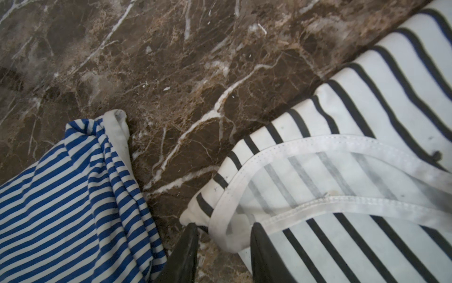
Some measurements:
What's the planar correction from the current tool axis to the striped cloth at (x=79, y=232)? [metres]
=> 0.132 metres left and 0.047 metres down
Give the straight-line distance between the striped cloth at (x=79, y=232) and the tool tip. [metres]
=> 0.144 metres
